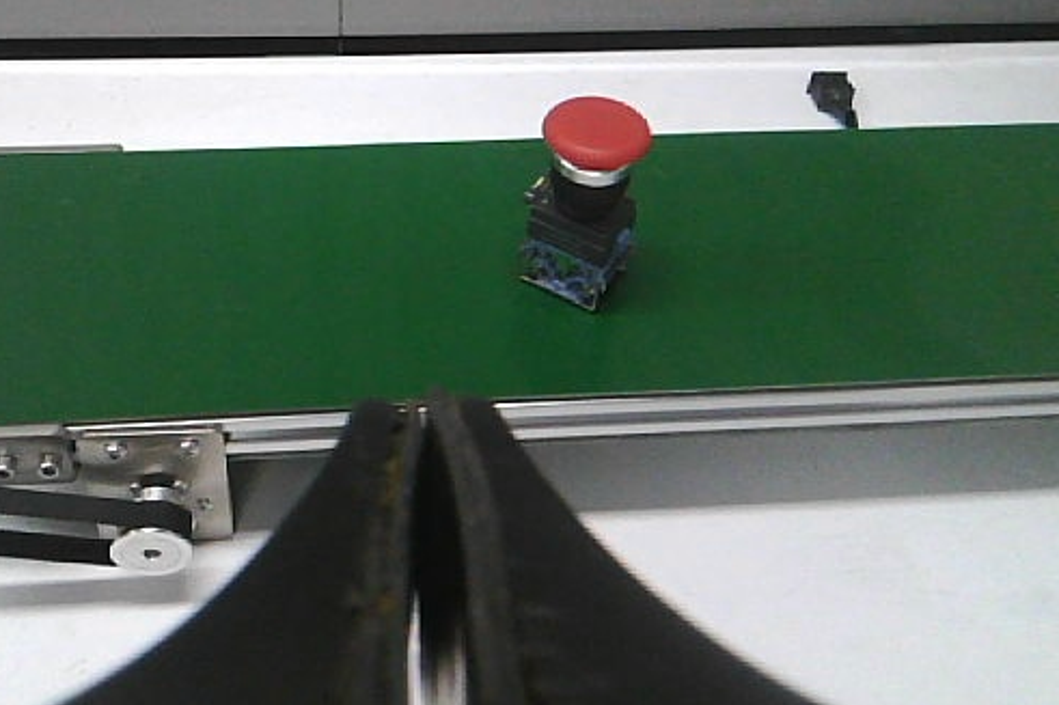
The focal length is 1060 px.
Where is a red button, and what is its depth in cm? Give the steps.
Position in the image: (589, 132)
Edge pixels: (544, 133), (650, 133)
Size in pixels = 650 − 544 = 106 px
True size ≈ 3.7 cm
Depth = focal length × true size ÷ size in pixels = 1060 × 3.7 ÷ 106 = 37.0 cm
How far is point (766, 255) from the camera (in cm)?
43.1
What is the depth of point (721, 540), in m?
0.416
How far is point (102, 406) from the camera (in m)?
0.366
